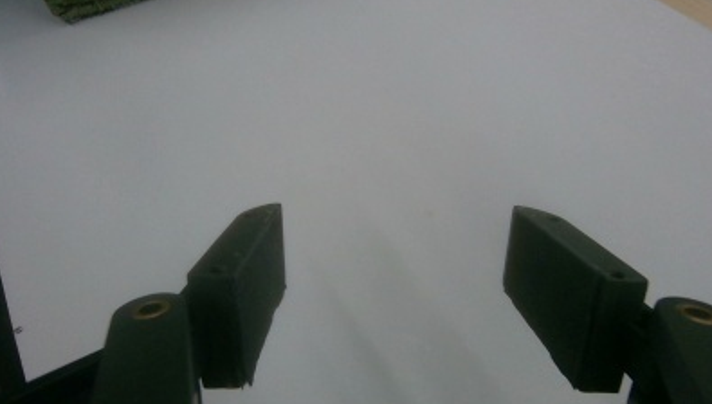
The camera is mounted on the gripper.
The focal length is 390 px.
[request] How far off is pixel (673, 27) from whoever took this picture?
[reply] 12.4 in
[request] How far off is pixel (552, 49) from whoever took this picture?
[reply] 11.6 in
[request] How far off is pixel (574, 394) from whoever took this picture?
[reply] 6.7 in
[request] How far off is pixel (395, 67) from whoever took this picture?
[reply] 10.8 in
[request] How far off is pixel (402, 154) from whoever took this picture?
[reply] 9.2 in
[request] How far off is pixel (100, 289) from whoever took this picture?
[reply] 7.3 in
